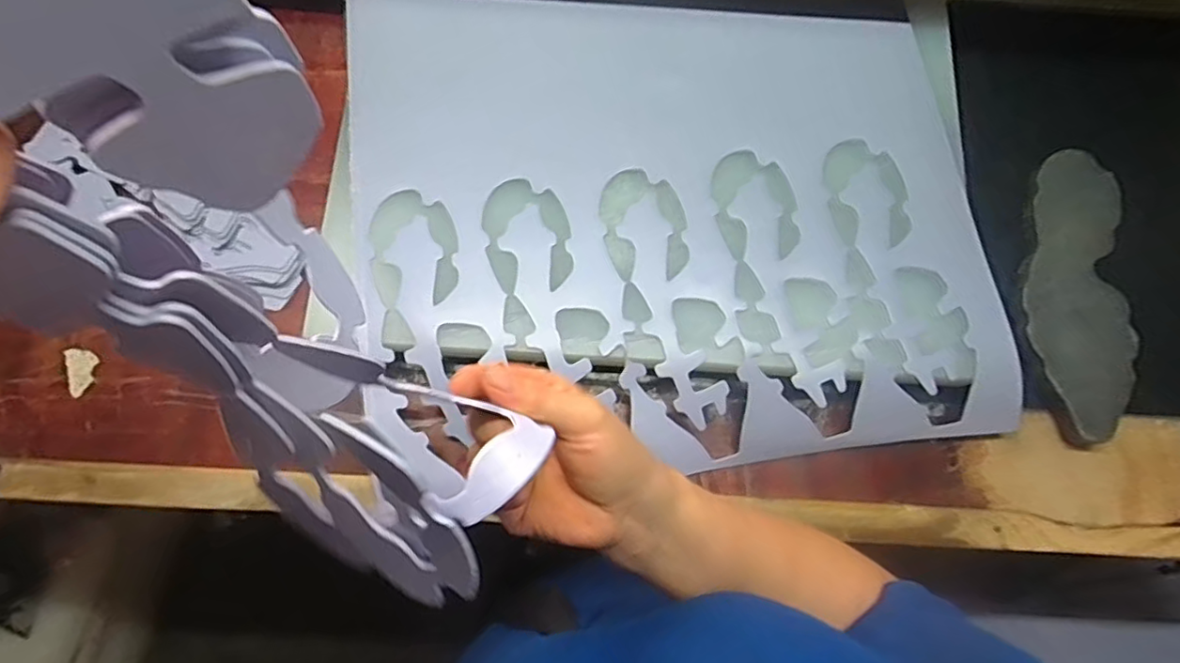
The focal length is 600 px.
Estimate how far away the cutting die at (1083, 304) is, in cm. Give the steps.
Opposite edges: (1061, 149), (1097, 445)
Actual span ≈ 28.0 cm
Apparent span = √((1097 - 1061)² + (445 - 149)²) = 298 px
Depth = focal length × actual span / apparent span = 600 × 28.0 / 298 = 56.4 cm
